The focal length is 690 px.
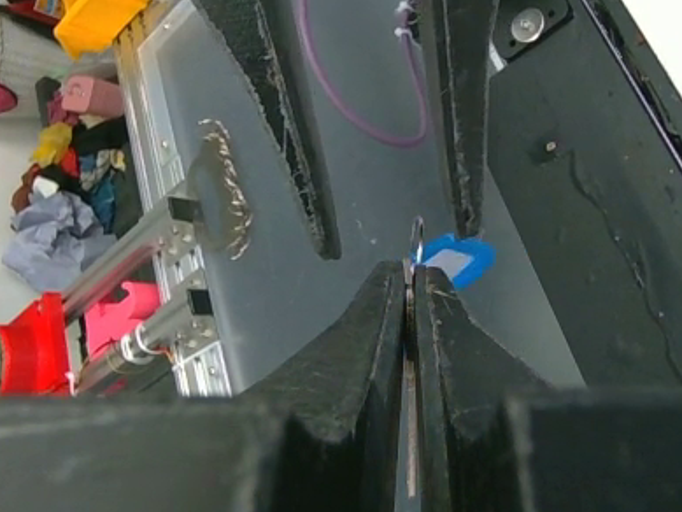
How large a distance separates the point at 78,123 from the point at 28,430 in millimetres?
2953

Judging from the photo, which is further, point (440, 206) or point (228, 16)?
point (440, 206)

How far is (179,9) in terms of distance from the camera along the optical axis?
0.92 metres

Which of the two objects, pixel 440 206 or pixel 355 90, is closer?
pixel 440 206

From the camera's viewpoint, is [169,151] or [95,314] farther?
[95,314]

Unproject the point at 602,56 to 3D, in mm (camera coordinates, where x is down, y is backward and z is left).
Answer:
(-153, -503, -202)

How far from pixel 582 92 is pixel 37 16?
2.77 metres

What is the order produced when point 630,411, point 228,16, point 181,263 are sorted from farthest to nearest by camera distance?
point 181,263
point 228,16
point 630,411

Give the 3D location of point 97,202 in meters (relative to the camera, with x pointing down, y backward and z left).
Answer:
(-0.202, -2.639, 0.886)

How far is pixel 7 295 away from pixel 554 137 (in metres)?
2.40

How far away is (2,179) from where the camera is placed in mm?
2741

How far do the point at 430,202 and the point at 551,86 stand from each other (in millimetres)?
147

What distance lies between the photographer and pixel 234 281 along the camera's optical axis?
2.566 ft

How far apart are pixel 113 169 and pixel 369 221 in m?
2.17

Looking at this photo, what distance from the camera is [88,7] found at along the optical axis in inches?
37.36

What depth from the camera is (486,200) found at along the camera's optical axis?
1.853ft

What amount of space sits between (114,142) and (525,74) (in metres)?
2.38

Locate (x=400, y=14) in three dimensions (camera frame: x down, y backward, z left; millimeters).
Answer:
(-233, -649, -57)

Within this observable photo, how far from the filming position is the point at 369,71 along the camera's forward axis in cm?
67.4

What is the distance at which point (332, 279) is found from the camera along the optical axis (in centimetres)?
68.0

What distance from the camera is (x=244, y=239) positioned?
0.77m

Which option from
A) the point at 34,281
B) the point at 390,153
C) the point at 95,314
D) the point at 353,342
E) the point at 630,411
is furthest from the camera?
the point at 34,281

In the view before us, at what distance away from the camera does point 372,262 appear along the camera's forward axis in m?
0.65
